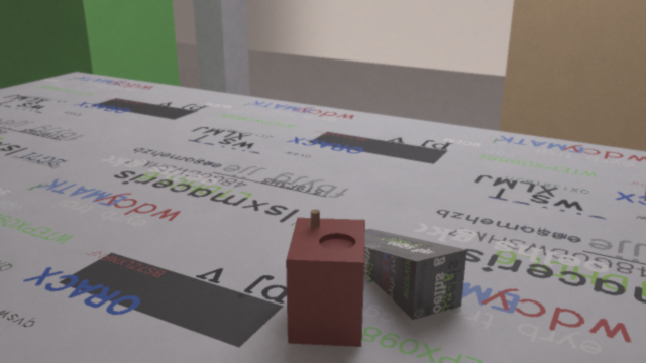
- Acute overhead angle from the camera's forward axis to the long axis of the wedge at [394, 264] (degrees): 24 degrees
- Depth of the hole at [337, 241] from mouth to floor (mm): 4 mm
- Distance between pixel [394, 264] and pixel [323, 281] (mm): 78 mm
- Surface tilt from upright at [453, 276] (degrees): 0 degrees
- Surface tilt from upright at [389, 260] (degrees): 0 degrees
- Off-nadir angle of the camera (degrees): 68 degrees
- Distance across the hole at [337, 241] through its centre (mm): 25 mm
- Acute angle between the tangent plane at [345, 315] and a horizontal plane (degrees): 90 degrees
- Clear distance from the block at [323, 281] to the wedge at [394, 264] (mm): 17 mm
